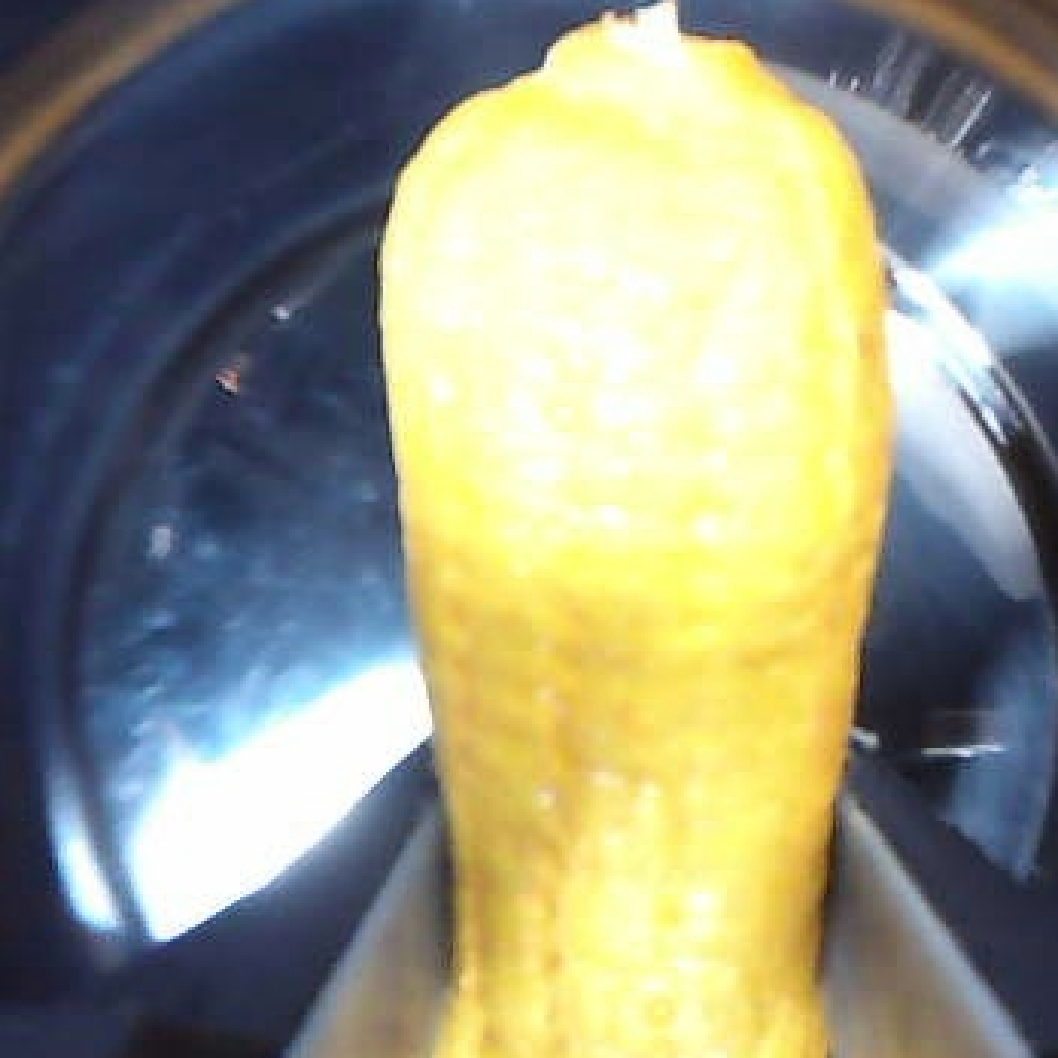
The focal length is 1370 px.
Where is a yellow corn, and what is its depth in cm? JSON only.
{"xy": [633, 314], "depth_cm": 8.9}
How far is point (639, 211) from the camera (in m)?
0.089
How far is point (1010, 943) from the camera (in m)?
0.091
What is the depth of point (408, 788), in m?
0.113
